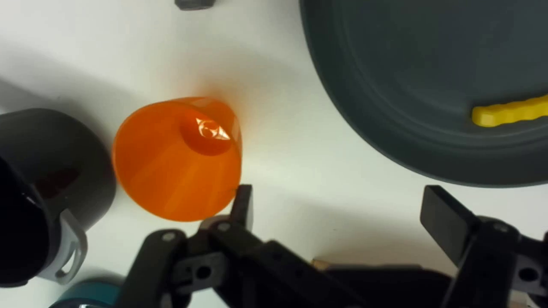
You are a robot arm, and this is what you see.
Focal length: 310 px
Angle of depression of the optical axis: 67°
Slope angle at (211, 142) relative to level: 10°
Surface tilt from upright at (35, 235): 6°
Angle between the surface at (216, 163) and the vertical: 22°
